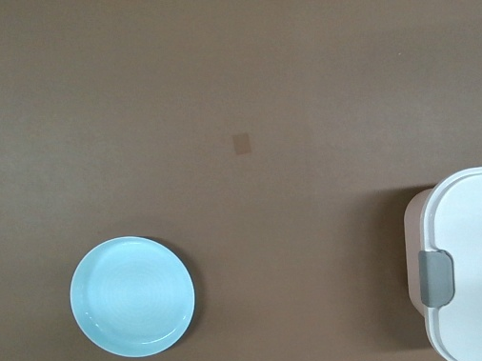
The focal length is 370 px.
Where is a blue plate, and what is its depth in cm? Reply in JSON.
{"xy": [131, 286], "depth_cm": 56.4}
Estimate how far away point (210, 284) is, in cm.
56.8
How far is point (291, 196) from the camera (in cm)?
55.5
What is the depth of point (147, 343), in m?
0.57
